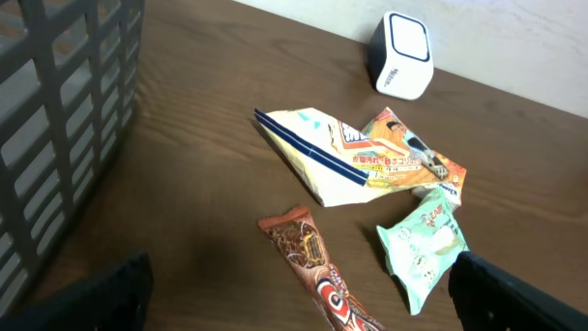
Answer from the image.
[request] how far to the pale green packet from the fingertips
Roughly is fine. Say it as you would aloud.
[reply] twenty-four centimetres
[request] Are the gripper fingertips closer than 6 centimetres to the grey basket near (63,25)? Reply YES or NO.
[reply] NO
[request] Measured only along the gripper's pointing direction, how far away from the fingertips is the red-brown candy bar? Roughly is fine. Say it as you would aloud.
[reply] fifteen centimetres
[request] Would a 9.3 centimetres advance of the TCP along its approach vector fall short of the larger printed snack bag near (356,165)? Reply YES or NO.
[reply] YES
